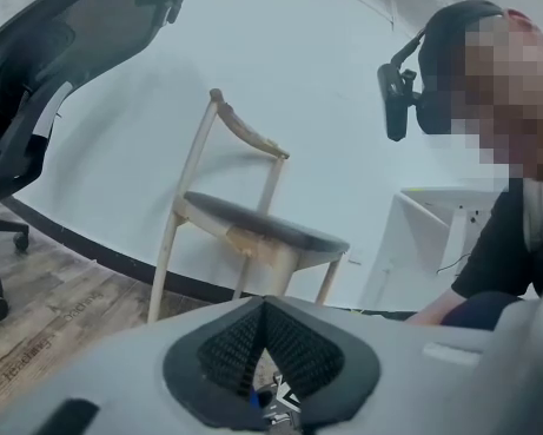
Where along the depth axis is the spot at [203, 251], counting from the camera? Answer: 646mm
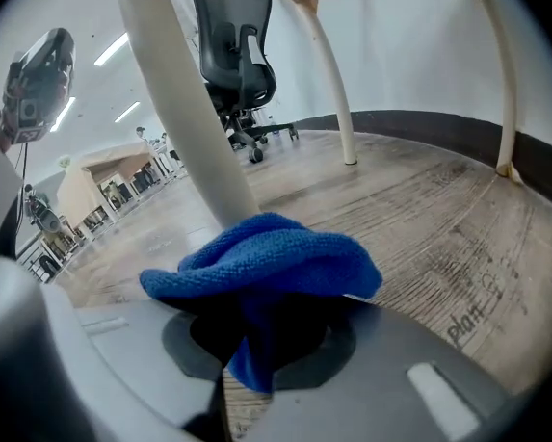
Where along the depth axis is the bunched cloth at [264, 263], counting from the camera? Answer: 67mm
